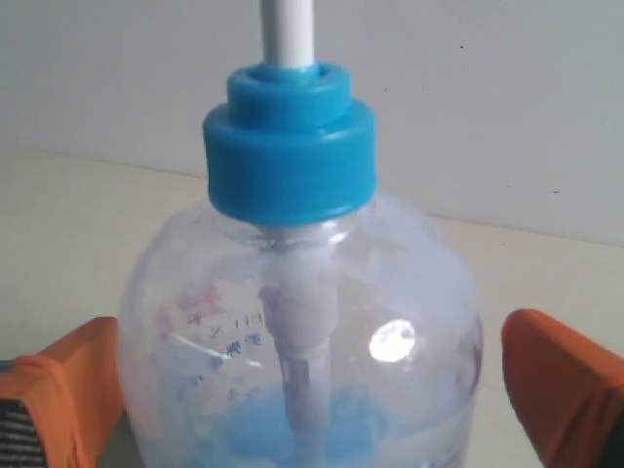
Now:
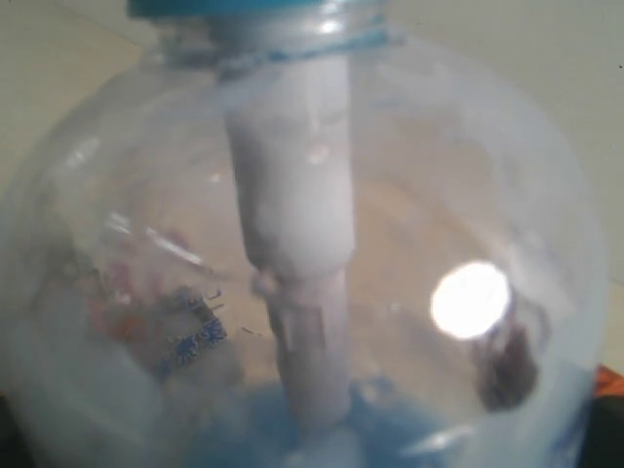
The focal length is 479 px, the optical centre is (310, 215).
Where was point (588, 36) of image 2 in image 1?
[423, 25]
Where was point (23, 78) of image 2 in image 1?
out of view
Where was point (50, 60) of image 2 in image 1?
out of view
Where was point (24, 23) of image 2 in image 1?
out of view
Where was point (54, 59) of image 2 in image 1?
out of view
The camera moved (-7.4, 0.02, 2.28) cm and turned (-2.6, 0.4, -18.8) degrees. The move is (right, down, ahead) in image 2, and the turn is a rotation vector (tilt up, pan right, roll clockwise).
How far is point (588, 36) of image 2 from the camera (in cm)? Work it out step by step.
In image 1: (423, 25)
Lens distortion: small
Corrected for the turn = (423, 25) rotated by (2.6, -0.4, 18.8) degrees = (481, 47)
Shift in x = 481 - 588 = -107 px
Pixels from centre = 481 - 310 = 171 px
Depth = (focal length · move right - pixels from centre · move ahead) / shift = (479 · (-7.4) - 171 · 2.28) / (-107) = (-3544.6 - 389.88) / (-107) = -3934.48 / (-107) = 36.8 cm
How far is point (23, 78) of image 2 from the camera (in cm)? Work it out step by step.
In image 1: out of view, so can't triangulate
Depth ≈ 47.5 cm
